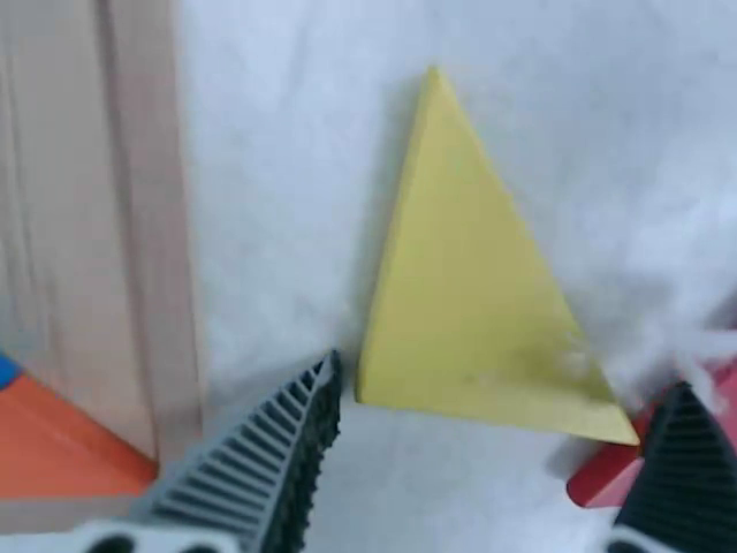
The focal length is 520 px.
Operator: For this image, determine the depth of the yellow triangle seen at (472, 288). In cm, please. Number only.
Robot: 11
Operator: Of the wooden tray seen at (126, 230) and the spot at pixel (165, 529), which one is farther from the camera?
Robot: wooden tray seen at (126, 230)
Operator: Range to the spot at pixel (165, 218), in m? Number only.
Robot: 0.10
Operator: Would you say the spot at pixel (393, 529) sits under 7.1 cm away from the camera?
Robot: no
